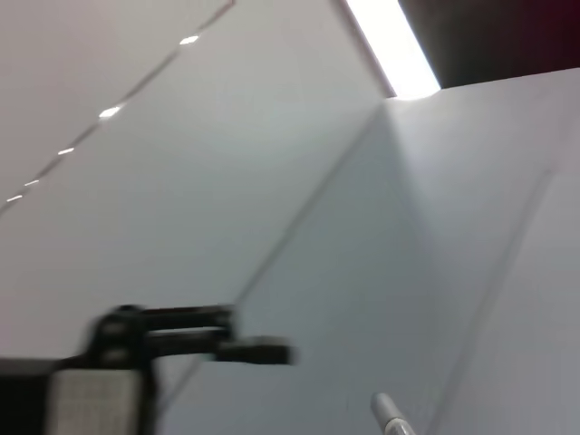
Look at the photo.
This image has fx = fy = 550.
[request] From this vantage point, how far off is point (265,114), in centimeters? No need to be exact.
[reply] The camera is 105 centimeters from point (265,114).
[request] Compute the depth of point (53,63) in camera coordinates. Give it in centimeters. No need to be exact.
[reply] I'd estimate 81 centimeters.
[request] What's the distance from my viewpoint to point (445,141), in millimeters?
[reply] The camera is 1001 millimeters from point (445,141).
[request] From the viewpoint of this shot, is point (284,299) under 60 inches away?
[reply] yes
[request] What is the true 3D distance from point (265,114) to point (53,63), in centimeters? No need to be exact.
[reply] It's about 38 centimeters.
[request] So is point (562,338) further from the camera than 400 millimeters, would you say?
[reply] yes
